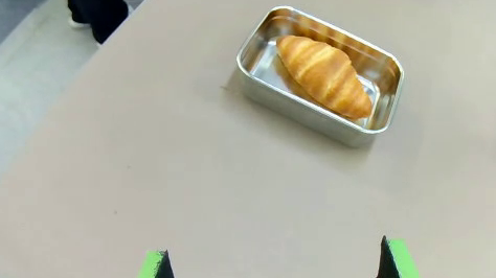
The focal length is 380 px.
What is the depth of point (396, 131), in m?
0.466
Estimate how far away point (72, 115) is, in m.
0.393
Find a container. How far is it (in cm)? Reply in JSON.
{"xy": [260, 85], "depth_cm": 41.5}
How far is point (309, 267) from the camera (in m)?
0.373
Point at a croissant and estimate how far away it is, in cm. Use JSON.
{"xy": [320, 67], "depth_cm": 43.1}
